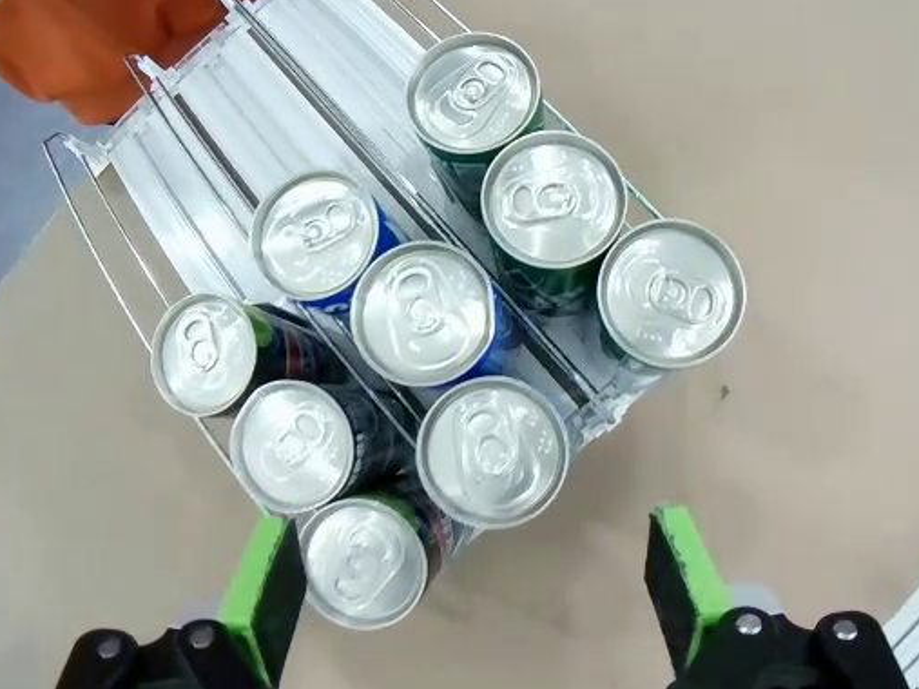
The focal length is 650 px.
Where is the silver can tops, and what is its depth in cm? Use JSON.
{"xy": [419, 310], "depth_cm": 22.7}
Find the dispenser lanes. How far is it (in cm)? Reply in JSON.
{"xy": [283, 55], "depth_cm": 40.2}
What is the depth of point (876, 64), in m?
0.36
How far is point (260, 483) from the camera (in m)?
0.25
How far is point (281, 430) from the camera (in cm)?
24.5
